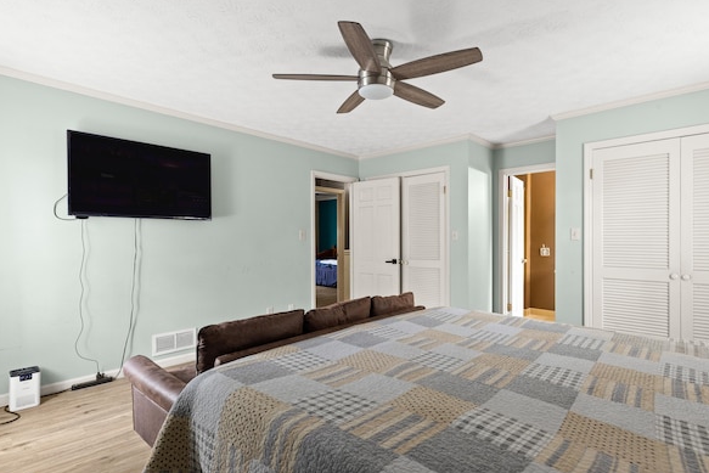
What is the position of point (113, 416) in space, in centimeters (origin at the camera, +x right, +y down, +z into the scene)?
(-163, 122, 240)

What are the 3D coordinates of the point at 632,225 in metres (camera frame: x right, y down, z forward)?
(2.44, -0.09, 3.14)

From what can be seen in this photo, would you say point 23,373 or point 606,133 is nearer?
point 23,373

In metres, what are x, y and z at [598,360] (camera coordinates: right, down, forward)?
(1.01, 0.51, 1.47)

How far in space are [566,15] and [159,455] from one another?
109 inches

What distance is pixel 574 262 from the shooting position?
3426mm

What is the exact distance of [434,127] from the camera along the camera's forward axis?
154 inches

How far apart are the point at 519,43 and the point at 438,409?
2.21 meters

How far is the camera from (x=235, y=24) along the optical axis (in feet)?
6.74

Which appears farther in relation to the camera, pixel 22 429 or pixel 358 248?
pixel 358 248

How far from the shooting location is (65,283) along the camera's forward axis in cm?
280

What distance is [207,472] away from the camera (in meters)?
1.18

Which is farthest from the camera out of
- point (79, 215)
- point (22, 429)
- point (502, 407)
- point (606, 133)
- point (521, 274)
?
point (521, 274)

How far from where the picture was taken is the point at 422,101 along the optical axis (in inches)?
97.1

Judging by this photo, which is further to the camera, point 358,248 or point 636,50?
point 358,248

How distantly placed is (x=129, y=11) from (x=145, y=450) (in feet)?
7.93

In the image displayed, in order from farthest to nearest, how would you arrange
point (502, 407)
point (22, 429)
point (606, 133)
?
point (606, 133)
point (22, 429)
point (502, 407)

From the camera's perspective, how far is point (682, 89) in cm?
291

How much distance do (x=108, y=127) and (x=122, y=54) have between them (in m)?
0.89

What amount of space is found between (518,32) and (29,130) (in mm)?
3437

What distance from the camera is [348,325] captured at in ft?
6.84

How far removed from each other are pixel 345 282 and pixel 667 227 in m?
4.37

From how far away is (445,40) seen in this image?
7.20 ft
